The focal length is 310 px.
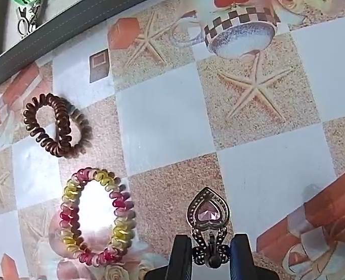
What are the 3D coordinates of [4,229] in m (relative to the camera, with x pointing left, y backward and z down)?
(0.173, -0.274, 0.085)

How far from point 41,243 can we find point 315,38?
0.879 ft

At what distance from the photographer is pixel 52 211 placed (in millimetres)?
245

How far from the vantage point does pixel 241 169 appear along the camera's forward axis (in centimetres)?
18.3

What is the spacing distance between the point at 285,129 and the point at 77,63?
0.183 meters

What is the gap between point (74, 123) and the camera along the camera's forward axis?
248 mm

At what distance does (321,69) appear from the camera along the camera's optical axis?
17.0cm

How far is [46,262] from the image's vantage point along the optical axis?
241mm

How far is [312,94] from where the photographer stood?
171 millimetres

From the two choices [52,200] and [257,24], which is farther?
[52,200]

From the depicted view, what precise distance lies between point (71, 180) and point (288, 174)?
0.522ft

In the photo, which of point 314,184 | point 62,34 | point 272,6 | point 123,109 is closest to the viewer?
point 314,184

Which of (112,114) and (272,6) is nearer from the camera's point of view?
(272,6)

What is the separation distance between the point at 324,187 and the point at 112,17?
21.1cm

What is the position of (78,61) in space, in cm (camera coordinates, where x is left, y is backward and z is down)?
(8.3, -25.8, -6.9)

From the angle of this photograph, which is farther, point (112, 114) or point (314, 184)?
point (112, 114)

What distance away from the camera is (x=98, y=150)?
232 millimetres

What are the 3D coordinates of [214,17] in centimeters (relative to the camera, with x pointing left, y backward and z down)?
(-2.8, -20.9, -8.7)

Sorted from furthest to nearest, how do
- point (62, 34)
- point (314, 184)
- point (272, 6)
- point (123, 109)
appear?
point (62, 34), point (123, 109), point (272, 6), point (314, 184)

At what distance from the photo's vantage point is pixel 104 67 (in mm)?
243

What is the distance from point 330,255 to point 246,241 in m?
0.080

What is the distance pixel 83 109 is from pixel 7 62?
11.0cm

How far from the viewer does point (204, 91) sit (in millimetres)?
202
